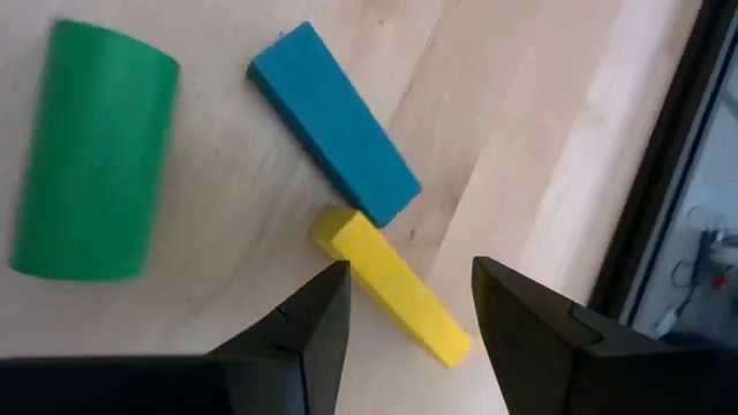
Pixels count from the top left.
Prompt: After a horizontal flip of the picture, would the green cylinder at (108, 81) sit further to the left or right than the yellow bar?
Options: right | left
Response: right

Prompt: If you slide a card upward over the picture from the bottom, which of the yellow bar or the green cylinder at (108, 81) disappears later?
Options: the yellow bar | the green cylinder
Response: the green cylinder

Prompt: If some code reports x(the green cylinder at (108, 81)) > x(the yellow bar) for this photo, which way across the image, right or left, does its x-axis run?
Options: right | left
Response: left

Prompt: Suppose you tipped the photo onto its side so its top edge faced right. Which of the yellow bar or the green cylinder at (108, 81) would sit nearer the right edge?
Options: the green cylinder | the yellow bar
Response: the green cylinder

